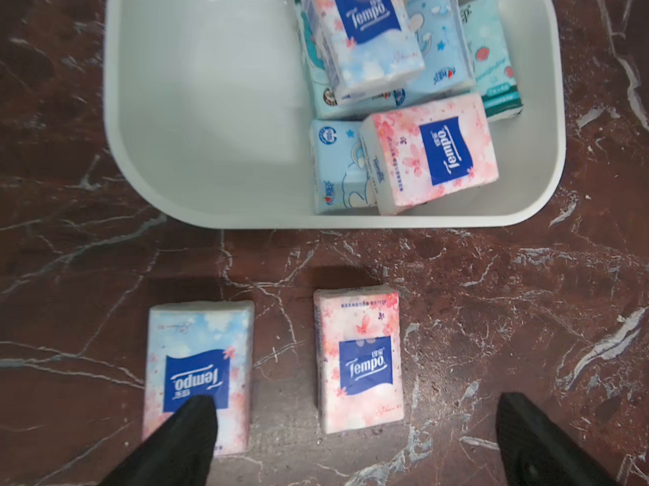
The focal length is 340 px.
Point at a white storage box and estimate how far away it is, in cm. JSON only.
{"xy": [208, 113], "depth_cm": 21.5}
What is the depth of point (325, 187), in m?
0.202
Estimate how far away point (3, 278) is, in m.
0.186
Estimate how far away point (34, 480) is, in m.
0.182
